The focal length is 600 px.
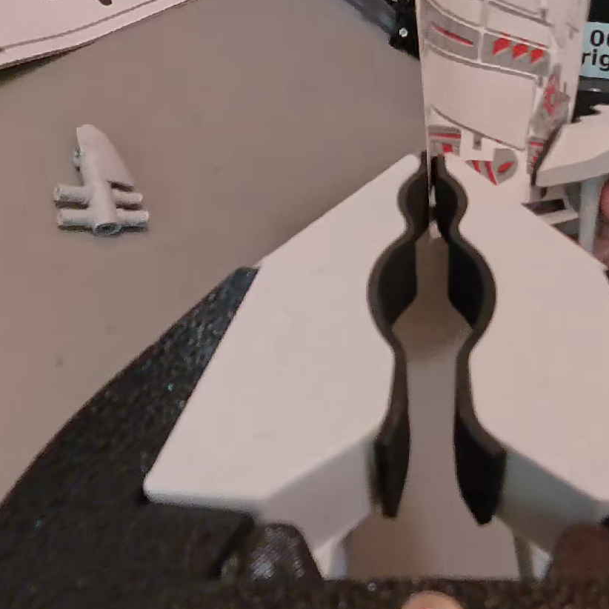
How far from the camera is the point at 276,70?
28.7cm

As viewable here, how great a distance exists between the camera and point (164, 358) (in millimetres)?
89

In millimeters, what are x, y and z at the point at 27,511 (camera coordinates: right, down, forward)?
(-27, 20, 74)

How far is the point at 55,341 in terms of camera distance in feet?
0.576

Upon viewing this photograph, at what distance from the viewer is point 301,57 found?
303mm

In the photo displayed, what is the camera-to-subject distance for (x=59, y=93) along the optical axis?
0.216 m

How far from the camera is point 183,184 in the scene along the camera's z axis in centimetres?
22.3

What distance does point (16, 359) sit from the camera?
6.65 inches

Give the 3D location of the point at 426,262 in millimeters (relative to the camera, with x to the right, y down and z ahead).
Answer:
(59, -22, 273)

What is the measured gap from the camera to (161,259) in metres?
0.203

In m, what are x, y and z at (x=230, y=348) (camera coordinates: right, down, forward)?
(-0.009, 0.005, 0.088)

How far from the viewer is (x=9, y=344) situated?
0.170 meters
